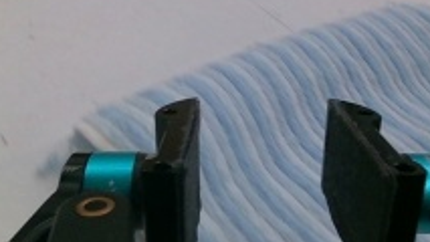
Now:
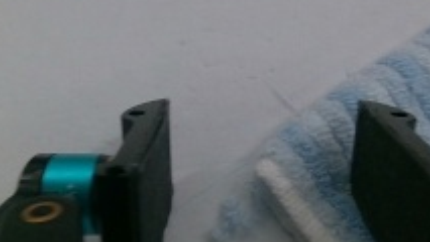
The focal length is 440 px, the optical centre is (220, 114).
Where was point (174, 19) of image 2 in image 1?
[38, 60]
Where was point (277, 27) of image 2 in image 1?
[105, 69]
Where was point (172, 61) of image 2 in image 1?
[32, 83]
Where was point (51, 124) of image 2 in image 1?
out of view
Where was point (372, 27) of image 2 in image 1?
[166, 73]
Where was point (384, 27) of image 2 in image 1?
[173, 74]
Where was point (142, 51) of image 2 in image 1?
[13, 76]
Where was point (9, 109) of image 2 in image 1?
out of view
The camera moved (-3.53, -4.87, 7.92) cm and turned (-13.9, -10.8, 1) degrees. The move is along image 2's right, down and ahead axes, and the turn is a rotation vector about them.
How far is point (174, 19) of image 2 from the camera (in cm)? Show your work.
Match in image 1: (38, 60)
Lens distortion: small
Without the rotation = (38, 60) rotated by (13.9, 10.8, -1) degrees = (120, -45)
Disparity in y = -45 - 19 = -64 px
Pixels from centre = -45 - 114 = -159 px
Depth = (focal length · move down - pixels from centre · move ahead) / disparity = (440 · (-4.87) - (-159) · 7.92) / (-64) = (-2142.8 - (-1259.28)) / (-64) = -883.52 / (-64) = 13.8 cm
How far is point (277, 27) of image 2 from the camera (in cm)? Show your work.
Match in image 1: (105, 69)
Lens distortion: small
Without the rotation = (105, 69) rotated by (13.9, 10.8, -1) degrees = (185, -39)
Disparity in x = 185 - 277 = -92 px
Pixels from centre = 185 - 220 = -35 px
Depth = (focal length · move right - pixels from centre · move ahead) / disparity = (440 · (-3.53) - (-35) · 7.92) / (-92) = (-1553.2 - (-277.2)) / (-92) = -1276 / (-92) = 13.9 cm
